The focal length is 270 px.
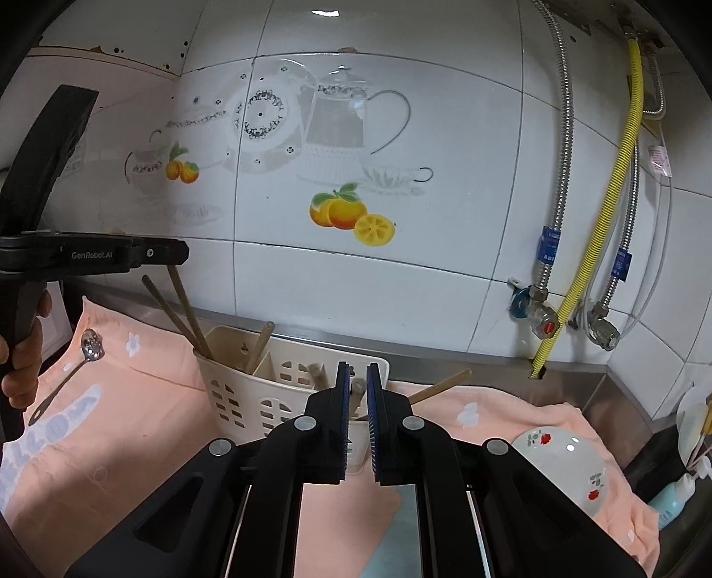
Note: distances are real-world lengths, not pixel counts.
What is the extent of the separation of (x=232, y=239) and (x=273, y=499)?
13.15 inches

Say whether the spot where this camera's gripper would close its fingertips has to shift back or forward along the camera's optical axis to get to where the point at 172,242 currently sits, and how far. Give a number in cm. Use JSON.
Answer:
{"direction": "forward", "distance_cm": 3.6}

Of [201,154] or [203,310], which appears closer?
[201,154]

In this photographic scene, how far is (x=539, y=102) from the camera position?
0.210 meters

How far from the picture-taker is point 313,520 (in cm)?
22.2

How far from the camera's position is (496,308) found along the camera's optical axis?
1.078ft

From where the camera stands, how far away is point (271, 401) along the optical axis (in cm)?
23.7

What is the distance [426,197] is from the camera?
284 mm

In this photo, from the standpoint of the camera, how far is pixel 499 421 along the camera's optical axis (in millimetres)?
346

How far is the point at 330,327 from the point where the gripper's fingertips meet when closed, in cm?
23.5

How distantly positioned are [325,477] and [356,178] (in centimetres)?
28.7

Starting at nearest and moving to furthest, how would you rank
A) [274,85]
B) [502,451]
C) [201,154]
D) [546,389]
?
[502,451] → [274,85] → [201,154] → [546,389]

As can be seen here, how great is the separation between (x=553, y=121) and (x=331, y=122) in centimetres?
28.0

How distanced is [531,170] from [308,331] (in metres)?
0.358

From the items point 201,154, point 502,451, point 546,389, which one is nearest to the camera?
point 502,451

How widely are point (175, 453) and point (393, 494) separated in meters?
0.274

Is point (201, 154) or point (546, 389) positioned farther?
point (546, 389)

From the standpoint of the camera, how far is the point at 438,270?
1.040ft

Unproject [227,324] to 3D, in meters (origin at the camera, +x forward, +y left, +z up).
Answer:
(0.344, 0.173, -0.030)

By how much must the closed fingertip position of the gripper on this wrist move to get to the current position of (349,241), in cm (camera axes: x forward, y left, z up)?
(18.4, 0.7, 10.8)

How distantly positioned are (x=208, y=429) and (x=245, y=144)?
1.217 feet

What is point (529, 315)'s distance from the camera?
0.918 feet

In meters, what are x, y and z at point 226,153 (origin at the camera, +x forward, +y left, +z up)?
(0.277, 0.160, 0.186)

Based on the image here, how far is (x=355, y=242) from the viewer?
31.3 cm

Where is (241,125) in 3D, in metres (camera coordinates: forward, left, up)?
(0.262, 0.138, 0.216)

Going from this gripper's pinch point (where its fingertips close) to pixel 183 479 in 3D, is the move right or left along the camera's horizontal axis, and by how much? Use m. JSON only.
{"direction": "left", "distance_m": 0.045}

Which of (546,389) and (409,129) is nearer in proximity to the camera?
(409,129)
